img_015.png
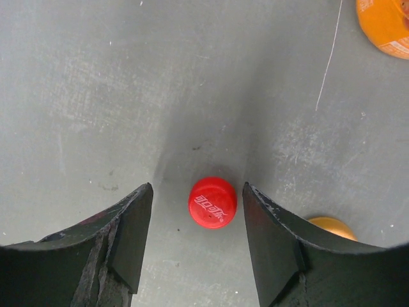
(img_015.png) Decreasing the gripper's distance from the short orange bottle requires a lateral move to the right.
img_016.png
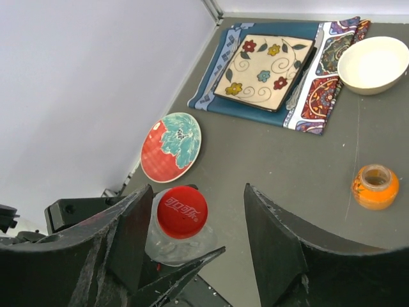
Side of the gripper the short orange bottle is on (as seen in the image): right
